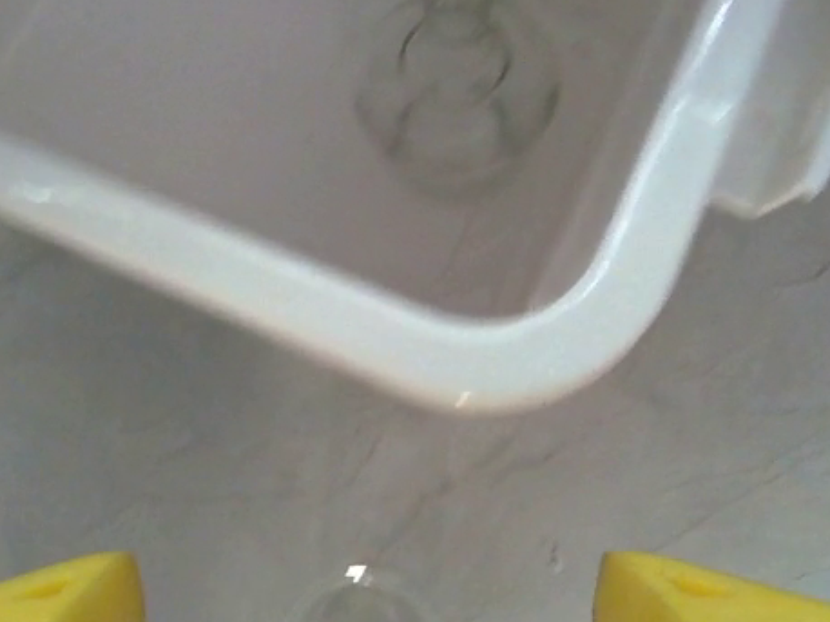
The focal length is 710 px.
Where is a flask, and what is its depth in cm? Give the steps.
Pixel: (455, 75)
Edge pixels: (389, 157), (523, 14)
Span in pixels = √((523 - 389)² + (157 - 14)²) = 196 px
Real span ≈ 9.2 cm
Distance from the camera = focal length · real span / span in pixels = 710 · 9.2 / 196 = 33.3 cm
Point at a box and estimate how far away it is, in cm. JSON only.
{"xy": [392, 347], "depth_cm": 11.5}
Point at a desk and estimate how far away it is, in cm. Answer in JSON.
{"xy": [11, 428], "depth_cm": 29.7}
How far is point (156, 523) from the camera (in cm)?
28.1
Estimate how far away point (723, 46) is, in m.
0.123
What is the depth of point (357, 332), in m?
0.116
